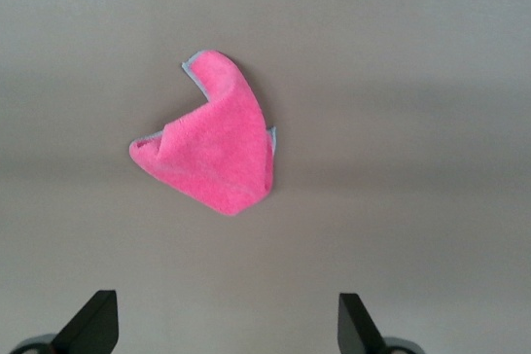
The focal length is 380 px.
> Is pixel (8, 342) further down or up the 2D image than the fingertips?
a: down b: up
a
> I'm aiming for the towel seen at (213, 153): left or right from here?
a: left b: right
a
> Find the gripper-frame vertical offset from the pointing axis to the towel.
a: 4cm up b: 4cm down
a
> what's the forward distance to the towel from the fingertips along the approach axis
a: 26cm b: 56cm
a
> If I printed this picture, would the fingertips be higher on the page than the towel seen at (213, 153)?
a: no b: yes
a
